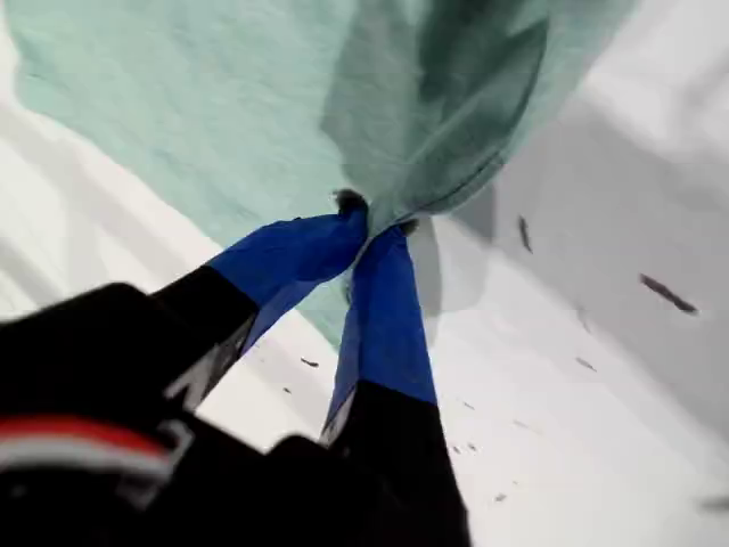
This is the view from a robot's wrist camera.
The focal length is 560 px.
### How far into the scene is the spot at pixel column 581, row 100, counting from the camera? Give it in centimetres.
18.3 centimetres.

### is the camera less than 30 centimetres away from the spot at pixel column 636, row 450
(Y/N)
Y.

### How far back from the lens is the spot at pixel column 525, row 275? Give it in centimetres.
22.0 centimetres.

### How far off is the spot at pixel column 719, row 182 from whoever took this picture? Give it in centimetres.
16.9 centimetres.

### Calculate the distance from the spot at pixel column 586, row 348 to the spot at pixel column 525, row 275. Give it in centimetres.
3.6 centimetres.

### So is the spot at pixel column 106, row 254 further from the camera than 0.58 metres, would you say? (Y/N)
N.

